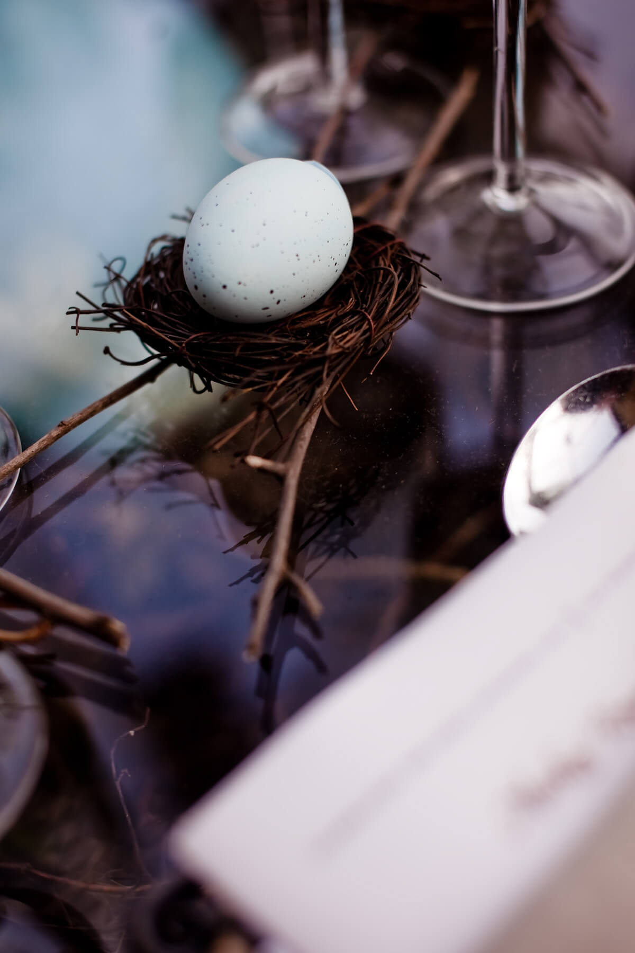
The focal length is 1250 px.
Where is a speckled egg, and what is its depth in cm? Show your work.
Pixel: (269, 241)
Endpoints: (196, 300), (337, 182)
Apparent size = √((337 - 196)² + (300 - 182)²) = 184 px
True size ≈ 4.7 cm
Depth = focal length · true size / apparent size = 1250 · 4.7 / 184 = 31.9 cm
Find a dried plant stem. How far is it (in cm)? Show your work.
Pixel: (284, 532)
Endpoints: (258, 657), (325, 383)
Apparent size = √((325 - 258)² + (657 - 383)²) = 282 px
True size ≈ 6.6 cm
Depth = focal length · true size / apparent size = 1250 · 6.6 / 282 = 29.3 cm
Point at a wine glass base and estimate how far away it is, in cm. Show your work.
Pixel: (308, 106)
Endpoints: (223, 119), (434, 111)
Apparent size = √((434 - 223)² + (119 - 111)²) = 211 px
True size ≈ 7.9 cm
Depth = focal length · true size / apparent size = 1250 · 7.9 / 211 = 46.8 cm
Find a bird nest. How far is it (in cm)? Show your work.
Pixel: (271, 343)
Endpoints: (77, 329), (414, 309)
Apparent size = √((414 - 77)² + (329 - 309)²) = 338 px
True size ≈ 8.6 cm
Depth = focal length · true size / apparent size = 1250 · 8.6 / 338 = 31.8 cm
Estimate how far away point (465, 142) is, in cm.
43.8
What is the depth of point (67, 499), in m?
0.331
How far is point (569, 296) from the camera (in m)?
0.364
